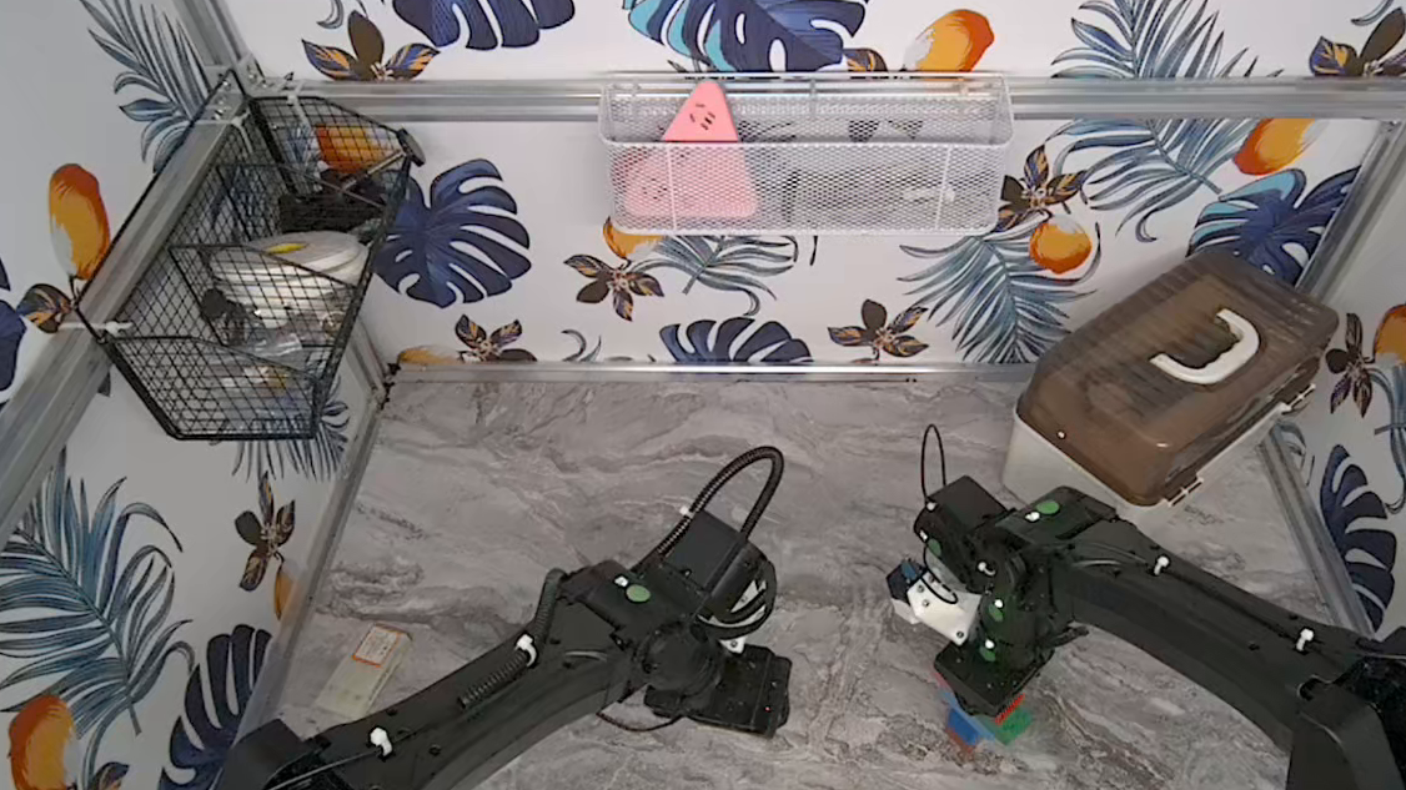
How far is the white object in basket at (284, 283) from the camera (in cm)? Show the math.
Edge pixels: (215, 283), (353, 283)
Real size ≈ 11.9 cm
Size in pixels = 353 - 215 = 138 px
Focal length ≈ 930 px
Distance from the camera = focal length × real size / size in pixels = 930 × 11.9 / 138 = 80.2 cm
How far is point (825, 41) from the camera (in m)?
0.926
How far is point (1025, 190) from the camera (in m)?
1.069
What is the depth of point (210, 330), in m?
0.851
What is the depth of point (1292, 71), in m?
0.953
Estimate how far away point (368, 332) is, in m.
1.223
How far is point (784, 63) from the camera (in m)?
0.944
